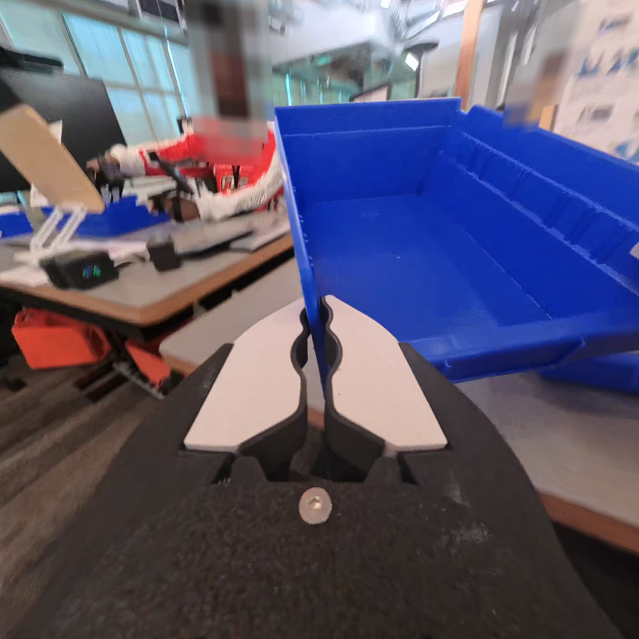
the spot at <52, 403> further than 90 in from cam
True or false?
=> False.
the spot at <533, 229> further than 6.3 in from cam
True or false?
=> True.
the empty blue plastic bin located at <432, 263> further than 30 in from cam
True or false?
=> False.
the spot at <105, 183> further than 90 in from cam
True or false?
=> False.
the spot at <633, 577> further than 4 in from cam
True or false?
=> True.
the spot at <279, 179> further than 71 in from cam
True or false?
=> False.
